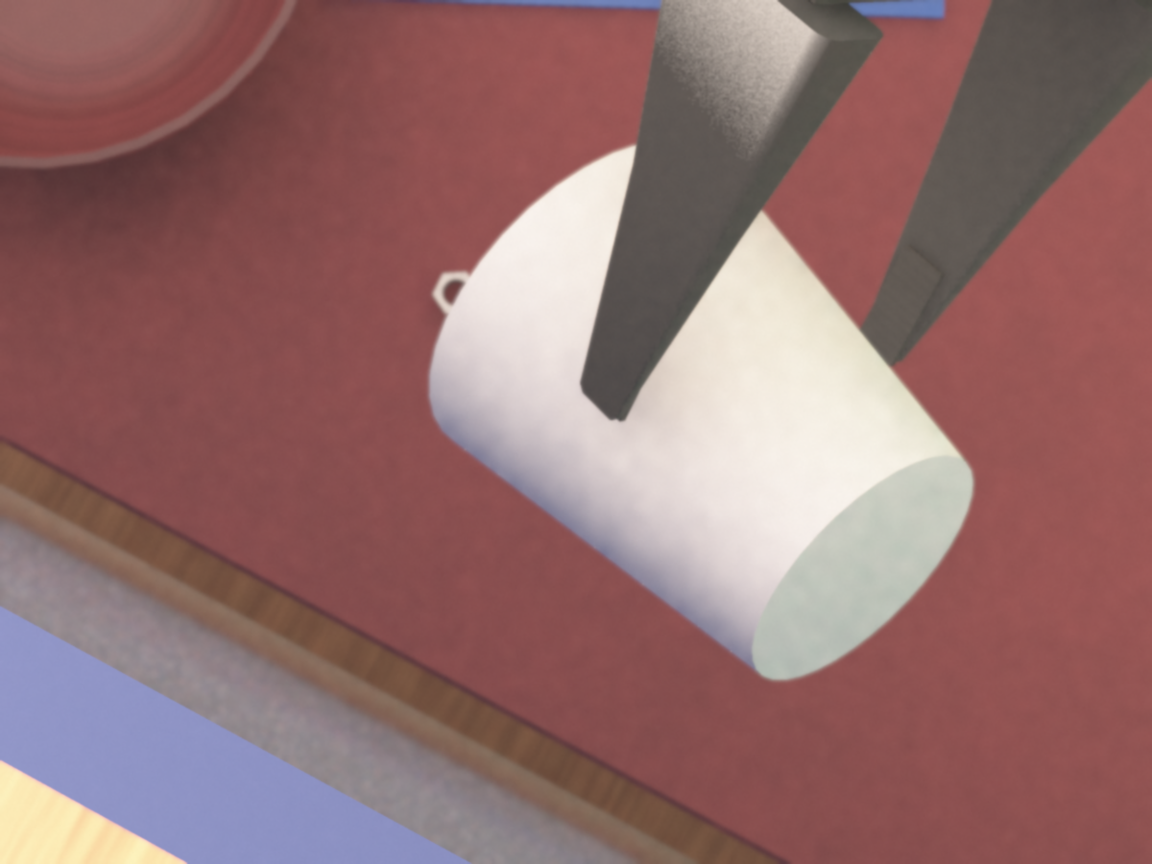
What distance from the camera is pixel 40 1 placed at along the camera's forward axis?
2.720ft

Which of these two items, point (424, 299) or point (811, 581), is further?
point (424, 299)

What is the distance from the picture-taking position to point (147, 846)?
141.2 centimetres

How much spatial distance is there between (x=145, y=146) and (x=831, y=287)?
0.733ft

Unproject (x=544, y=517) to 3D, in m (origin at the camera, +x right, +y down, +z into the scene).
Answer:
(-0.010, 0.028, 0.811)

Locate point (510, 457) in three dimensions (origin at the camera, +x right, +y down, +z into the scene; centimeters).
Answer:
(-1.5, 0.6, 56.3)

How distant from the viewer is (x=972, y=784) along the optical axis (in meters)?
0.80

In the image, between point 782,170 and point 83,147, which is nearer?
point 782,170

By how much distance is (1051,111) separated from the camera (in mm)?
551

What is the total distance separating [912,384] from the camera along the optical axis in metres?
0.82

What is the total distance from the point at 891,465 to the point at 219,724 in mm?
188

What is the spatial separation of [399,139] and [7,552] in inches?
11.18

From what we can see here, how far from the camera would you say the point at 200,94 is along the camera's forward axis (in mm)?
797

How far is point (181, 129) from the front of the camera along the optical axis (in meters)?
0.77

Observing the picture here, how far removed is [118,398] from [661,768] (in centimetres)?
21.1

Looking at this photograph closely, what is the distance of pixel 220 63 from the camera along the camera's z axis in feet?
2.64

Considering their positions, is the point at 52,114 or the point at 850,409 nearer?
the point at 850,409
